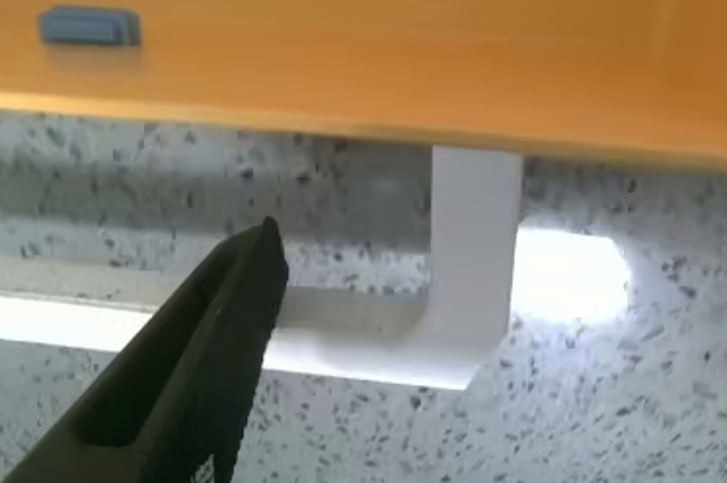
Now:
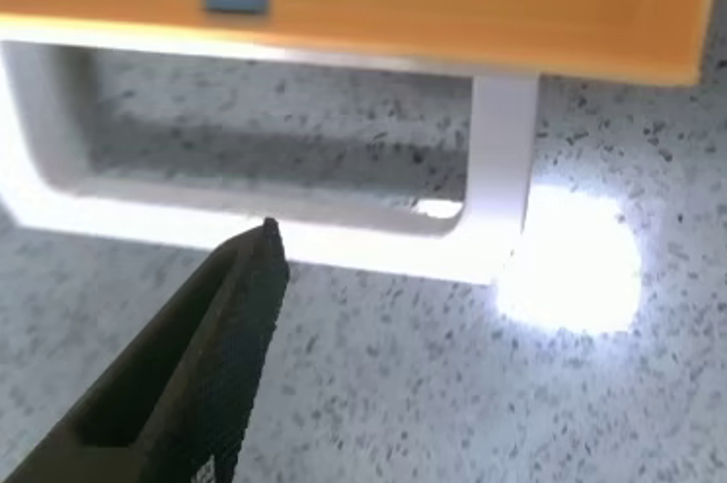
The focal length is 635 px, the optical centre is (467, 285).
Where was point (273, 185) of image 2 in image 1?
hidden
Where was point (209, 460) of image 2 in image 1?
on the gripper
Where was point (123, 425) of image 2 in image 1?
on the gripper
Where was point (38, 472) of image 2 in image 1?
on the gripper
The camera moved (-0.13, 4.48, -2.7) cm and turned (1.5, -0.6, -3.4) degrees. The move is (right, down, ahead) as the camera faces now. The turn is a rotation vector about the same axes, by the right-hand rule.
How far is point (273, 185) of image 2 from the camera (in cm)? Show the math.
In image 1: hidden, so can't triangulate
Estimated depth ≈ 19.7 cm
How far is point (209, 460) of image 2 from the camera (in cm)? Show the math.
In image 1: it moves with the camera, so can't triangulate
Estimated depth ≈ 8.5 cm
